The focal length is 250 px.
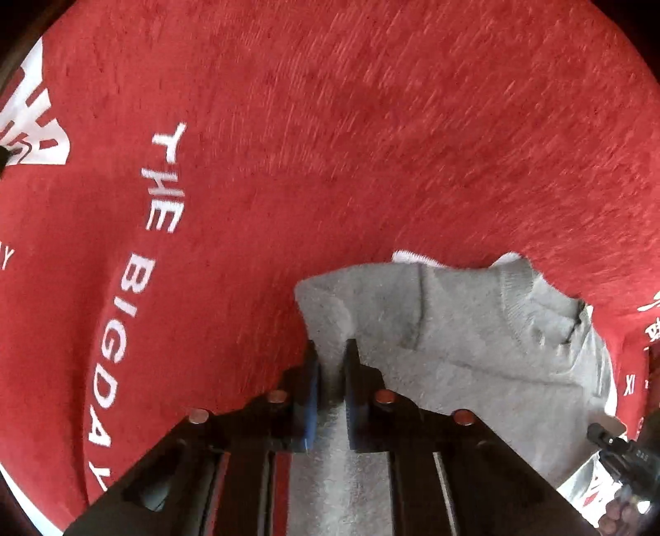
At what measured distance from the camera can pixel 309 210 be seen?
0.503 feet

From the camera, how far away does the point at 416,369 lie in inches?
5.11

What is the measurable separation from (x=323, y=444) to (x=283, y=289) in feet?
0.288

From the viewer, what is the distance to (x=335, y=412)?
0.344 feet

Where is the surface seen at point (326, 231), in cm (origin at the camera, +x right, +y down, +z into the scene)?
(-0.1, -2.9, 15.4)

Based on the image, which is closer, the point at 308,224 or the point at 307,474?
the point at 307,474

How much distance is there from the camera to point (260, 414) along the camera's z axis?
0.073 metres

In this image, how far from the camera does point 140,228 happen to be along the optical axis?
0.147 m

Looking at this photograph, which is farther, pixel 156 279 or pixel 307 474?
pixel 156 279

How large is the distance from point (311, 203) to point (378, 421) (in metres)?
0.126

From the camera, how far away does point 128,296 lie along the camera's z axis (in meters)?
0.135

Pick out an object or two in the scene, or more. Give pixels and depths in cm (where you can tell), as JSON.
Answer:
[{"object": "red cloth", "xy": [330, 144]}, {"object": "grey sweater", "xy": [474, 351], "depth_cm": 14.2}]

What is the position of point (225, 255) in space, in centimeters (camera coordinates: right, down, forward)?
(-6.3, -1.4, 14.5)

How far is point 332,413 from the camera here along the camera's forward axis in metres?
0.104

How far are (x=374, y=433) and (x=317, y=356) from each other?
1.91 inches

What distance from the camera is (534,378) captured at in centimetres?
13.1
